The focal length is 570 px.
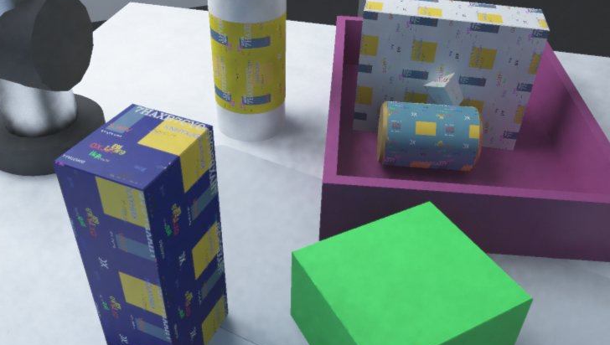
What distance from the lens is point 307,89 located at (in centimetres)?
81.6

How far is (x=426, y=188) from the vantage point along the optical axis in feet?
1.711

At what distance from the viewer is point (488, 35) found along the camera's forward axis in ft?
2.032

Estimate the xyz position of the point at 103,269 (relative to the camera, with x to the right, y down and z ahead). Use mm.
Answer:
(-136, 65, 387)

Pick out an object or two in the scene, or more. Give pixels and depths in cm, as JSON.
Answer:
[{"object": "box", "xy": [405, 297], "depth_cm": 41.3}, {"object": "can", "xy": [429, 136], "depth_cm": 61.8}]

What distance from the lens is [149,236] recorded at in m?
0.344

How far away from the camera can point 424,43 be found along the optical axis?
639mm

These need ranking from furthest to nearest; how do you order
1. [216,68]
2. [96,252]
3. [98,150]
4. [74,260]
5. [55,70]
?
[216,68] → [55,70] → [74,260] → [96,252] → [98,150]

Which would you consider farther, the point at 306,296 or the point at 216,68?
the point at 216,68

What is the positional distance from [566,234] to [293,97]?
1.331 feet

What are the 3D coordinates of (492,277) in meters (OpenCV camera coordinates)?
(0.143, 0.080, 0.431)

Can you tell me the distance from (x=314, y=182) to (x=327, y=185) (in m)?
0.120

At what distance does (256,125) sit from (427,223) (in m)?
0.288

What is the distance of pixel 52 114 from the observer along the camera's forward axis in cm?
63.3

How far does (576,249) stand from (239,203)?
346 millimetres

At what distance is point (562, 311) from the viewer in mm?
506

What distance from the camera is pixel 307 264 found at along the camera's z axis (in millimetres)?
437

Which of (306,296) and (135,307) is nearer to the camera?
(135,307)
